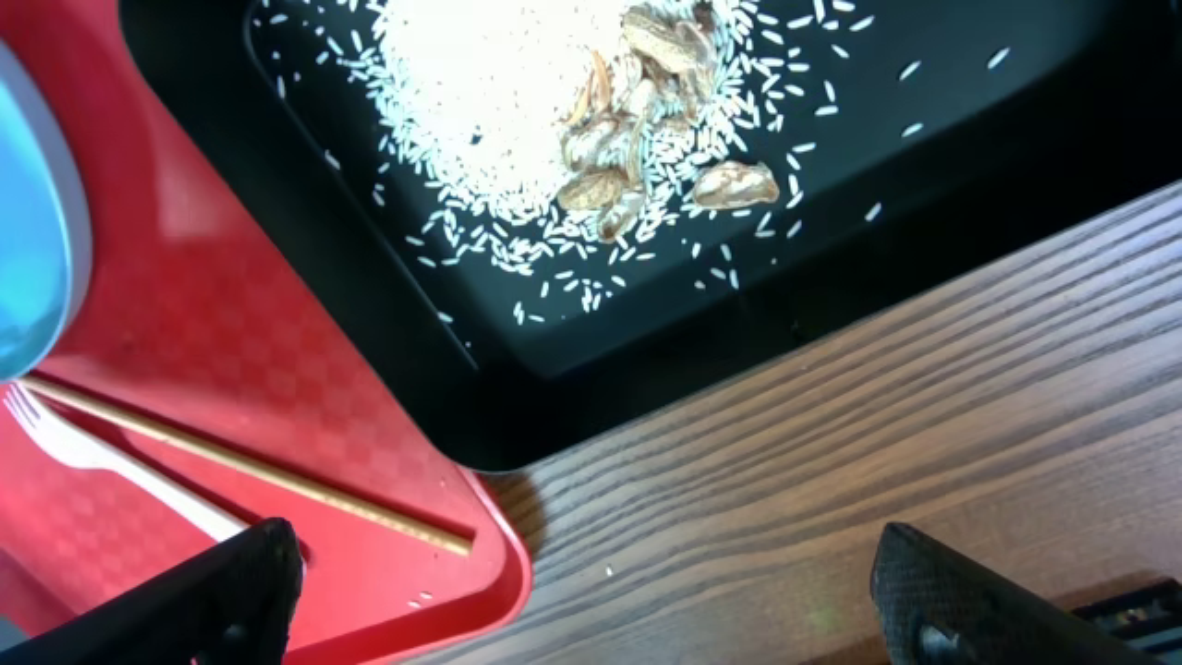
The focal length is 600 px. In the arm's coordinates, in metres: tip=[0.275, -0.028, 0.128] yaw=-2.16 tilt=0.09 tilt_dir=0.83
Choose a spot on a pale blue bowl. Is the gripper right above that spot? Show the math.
Pale blue bowl: at (43, 200)
Going straight down, the gripper lands at: (619, 277)
Gap right in the picture ≈ -0.221 m
Gap up in the picture ≈ 0.024 m
Picture right, in the arm's axes = (cos(yaw), sin(yaw)) = (cos(-2.16), sin(-2.16)) = (-0.556, -0.831)
Picture up, in the arm's axes = (-sin(yaw), cos(yaw)) = (0.831, -0.556)
Move = gap right · picture right + gap up · picture up = -0.221 · (-0.556, -0.831) + 0.024 · (0.831, -0.556) = (0.143, 0.170) m
Target = tip + move = (0.275, -0.028) + (0.143, 0.170) = (0.418, 0.142) m
Length of the move = √(0.143² + 0.170²) = 0.222 m
Lined up (within 0.02 m)? 0.222 ≥ 0.02, so no
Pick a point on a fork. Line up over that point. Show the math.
Fork: at (67, 442)
Going straight down, the gripper lands at: (619, 277)
Gap right in the picture ≈ -0.250 m
Gap up in the picture ≈ -0.087 m
Picture right, in the arm's axes = (cos(yaw), sin(yaw)) = (cos(-2.16), sin(-2.16)) = (-0.556, -0.831)
Picture up, in the arm's axes = (-sin(yaw), cos(yaw)) = (0.831, -0.556)
Move = gap right · picture right + gap up · picture up = -0.250 · (-0.556, -0.831) + (-0.087) · (0.831, -0.556) = (0.067, 0.256) m
Target = tip + move = (0.275, -0.028) + (0.067, 0.256) = (0.342, 0.228) m
Length of the move = √(0.067² + 0.256²) = 0.265 m
Lined up to begin with (within 0.02 m)? 0.265 ≥ 0.02, so no
